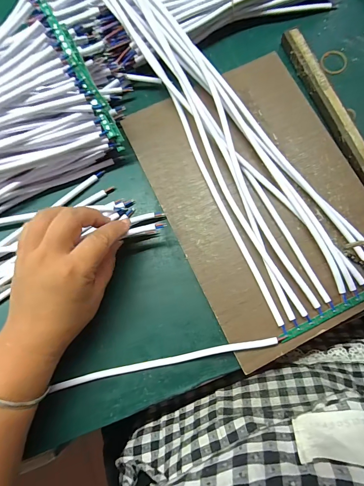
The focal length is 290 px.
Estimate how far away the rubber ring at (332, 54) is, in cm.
35.2
